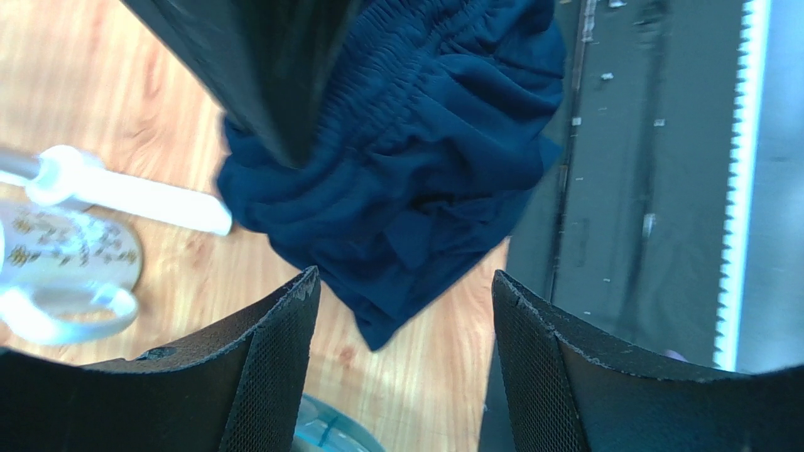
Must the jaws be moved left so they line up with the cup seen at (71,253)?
Yes.
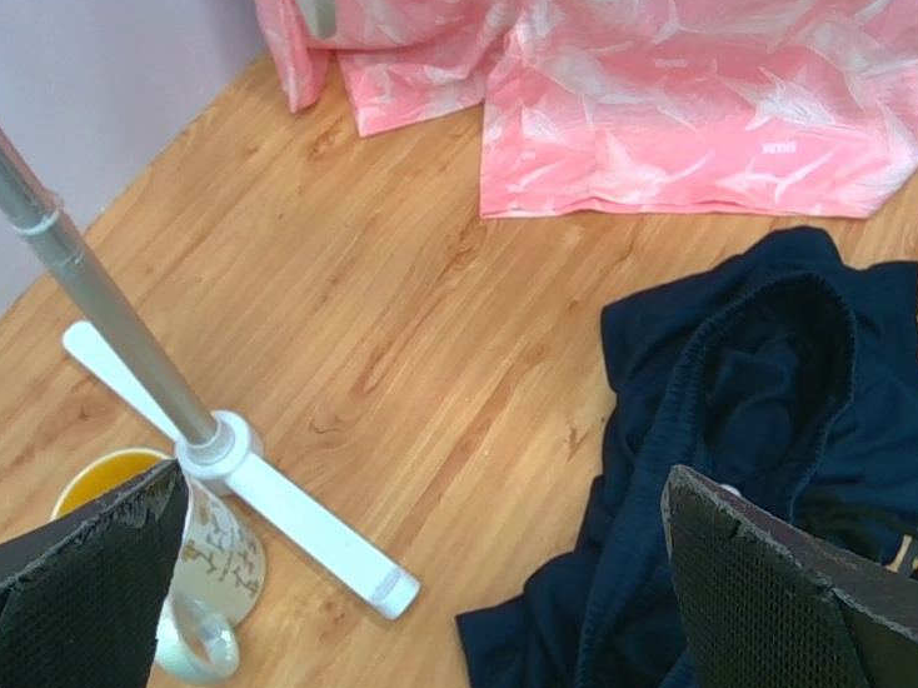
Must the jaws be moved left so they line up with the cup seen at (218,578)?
Yes.
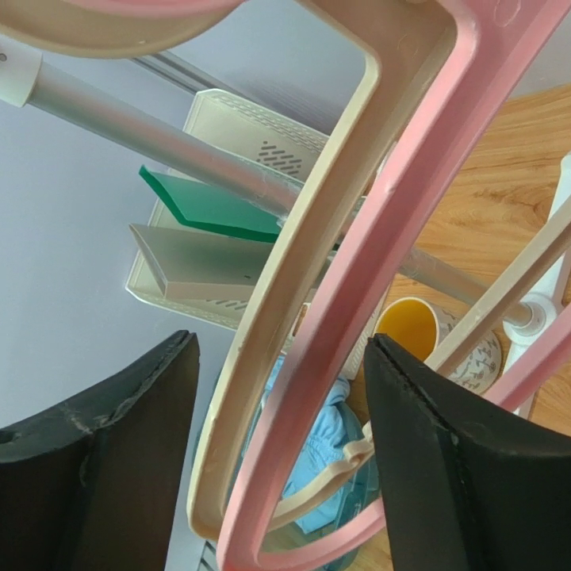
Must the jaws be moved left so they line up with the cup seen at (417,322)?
No.
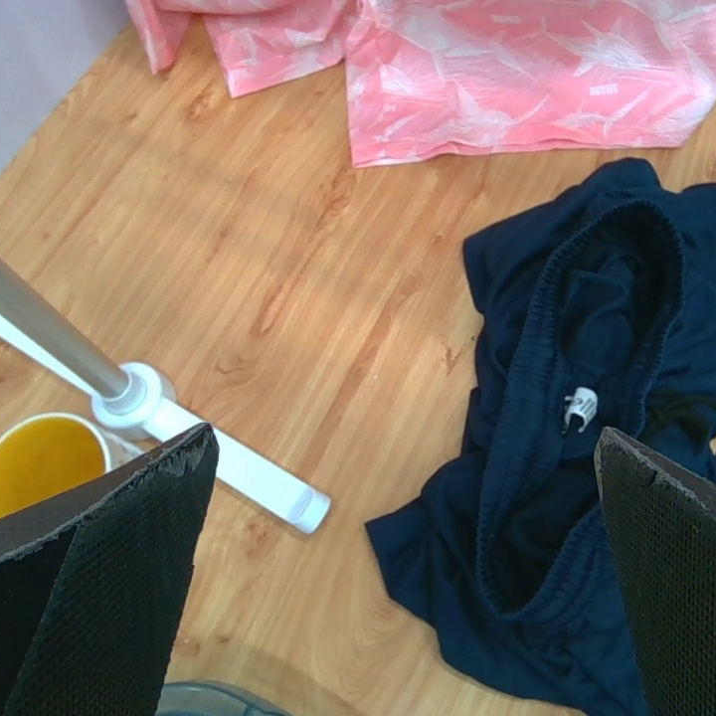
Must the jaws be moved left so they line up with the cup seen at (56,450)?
Yes.
